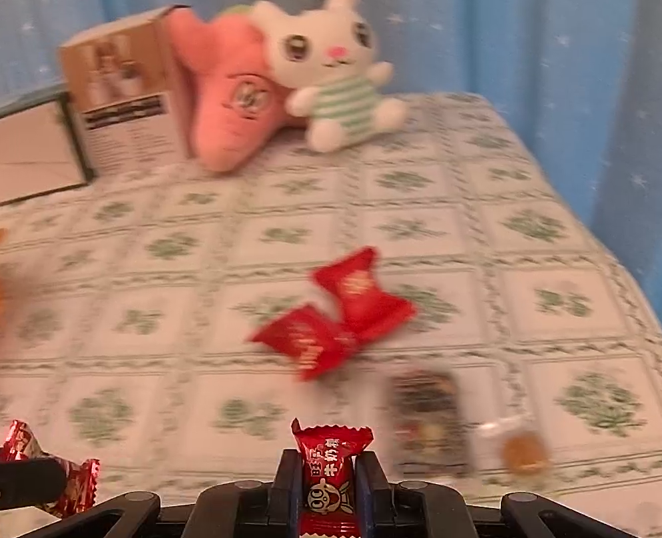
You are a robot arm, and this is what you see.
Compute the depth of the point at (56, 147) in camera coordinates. ~54.3 cm
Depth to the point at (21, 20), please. ~79.3 cm
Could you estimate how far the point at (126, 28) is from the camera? ~48.1 cm
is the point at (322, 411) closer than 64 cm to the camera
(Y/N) Y
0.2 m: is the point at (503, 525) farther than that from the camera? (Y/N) N
